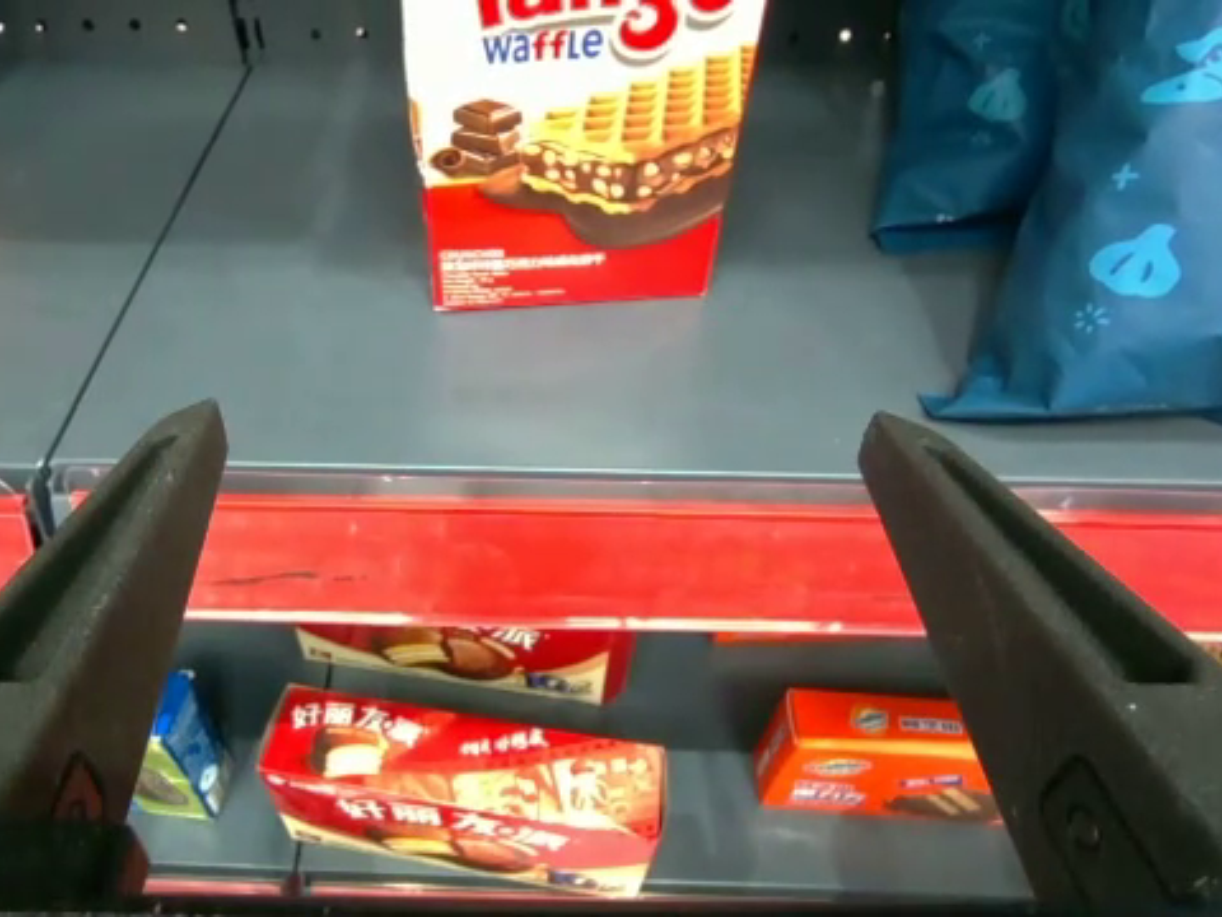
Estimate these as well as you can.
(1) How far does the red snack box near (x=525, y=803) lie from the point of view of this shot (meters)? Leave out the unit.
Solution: 0.489
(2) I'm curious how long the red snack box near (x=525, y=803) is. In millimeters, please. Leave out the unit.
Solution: 243
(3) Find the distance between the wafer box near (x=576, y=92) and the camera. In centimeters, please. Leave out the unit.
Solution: 24.3
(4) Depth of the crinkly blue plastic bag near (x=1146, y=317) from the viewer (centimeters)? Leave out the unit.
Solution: 21.4
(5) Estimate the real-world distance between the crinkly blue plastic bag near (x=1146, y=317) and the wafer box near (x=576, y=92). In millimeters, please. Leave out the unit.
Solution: 165
